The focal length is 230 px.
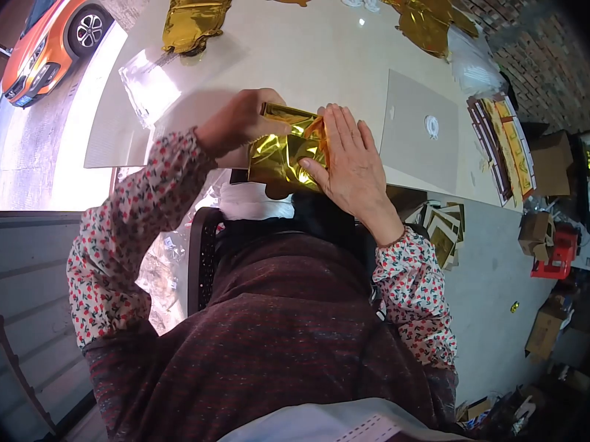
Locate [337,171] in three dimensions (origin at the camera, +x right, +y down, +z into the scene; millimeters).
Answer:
(56, -65, 292)

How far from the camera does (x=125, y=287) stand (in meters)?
0.20

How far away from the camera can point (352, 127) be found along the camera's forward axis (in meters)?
0.30

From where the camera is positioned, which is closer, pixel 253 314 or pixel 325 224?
pixel 253 314

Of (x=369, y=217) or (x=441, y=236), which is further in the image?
(x=441, y=236)

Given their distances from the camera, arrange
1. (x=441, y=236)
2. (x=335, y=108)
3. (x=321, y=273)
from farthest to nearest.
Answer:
(x=441, y=236) → (x=321, y=273) → (x=335, y=108)

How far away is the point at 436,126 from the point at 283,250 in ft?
1.20

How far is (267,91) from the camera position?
0.25 m

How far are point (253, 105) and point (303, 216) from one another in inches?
12.20

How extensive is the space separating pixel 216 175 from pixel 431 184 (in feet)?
3.17

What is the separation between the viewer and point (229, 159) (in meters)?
0.29

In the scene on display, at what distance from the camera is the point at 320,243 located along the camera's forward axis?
0.46 metres

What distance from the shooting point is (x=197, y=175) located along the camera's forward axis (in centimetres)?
21.9

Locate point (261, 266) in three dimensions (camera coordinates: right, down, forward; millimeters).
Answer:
(-56, 76, 366)

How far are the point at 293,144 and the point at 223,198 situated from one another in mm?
277

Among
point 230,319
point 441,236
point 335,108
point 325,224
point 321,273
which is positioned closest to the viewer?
point 230,319

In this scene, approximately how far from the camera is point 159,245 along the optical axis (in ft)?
3.58

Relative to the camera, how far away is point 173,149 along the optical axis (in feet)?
0.65

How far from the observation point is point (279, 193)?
1.171 feet

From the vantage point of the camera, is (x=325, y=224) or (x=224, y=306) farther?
(x=325, y=224)

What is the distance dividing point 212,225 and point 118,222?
0.30 metres

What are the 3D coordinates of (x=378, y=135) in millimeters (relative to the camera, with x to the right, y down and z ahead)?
(132, -132, 318)

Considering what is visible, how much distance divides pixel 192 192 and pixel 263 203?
26.6 cm
